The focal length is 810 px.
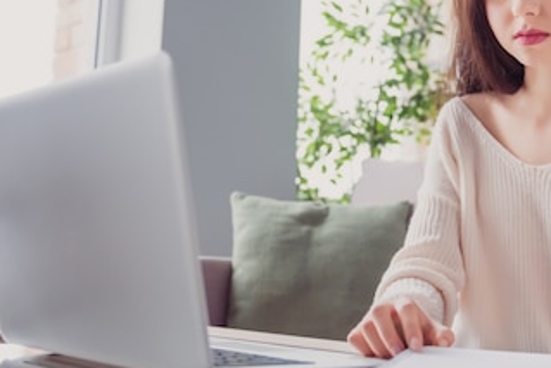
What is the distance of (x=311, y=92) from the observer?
9.16 ft

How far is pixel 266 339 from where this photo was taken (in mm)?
974

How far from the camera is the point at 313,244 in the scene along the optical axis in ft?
6.34

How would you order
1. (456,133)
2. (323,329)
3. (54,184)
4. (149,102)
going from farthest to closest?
(323,329)
(456,133)
(54,184)
(149,102)

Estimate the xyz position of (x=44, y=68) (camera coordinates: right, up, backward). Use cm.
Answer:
(-62, 31, -222)

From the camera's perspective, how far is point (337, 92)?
2.86m

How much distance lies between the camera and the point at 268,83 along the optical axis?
8.29ft

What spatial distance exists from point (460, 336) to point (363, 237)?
29.7 inches

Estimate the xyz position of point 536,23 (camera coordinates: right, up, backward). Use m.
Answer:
(0.33, 0.20, -1.00)

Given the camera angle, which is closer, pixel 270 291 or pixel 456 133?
pixel 456 133

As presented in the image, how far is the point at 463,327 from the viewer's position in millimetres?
1163

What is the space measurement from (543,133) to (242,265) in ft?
3.08

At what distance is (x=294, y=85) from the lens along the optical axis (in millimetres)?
2618

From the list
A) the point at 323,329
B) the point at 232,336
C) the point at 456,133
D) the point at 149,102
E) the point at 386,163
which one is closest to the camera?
the point at 149,102

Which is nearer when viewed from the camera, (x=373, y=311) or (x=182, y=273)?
(x=182, y=273)

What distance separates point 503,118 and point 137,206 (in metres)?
0.78

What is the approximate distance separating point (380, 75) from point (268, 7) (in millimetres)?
626

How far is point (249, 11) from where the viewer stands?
2.47 meters

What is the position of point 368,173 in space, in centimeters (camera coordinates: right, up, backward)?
(26, 3, -221)

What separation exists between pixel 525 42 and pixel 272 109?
1560mm

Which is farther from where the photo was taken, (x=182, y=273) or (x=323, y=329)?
(x=323, y=329)

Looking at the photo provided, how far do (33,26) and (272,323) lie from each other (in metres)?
1.04

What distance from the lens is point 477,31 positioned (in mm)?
1191
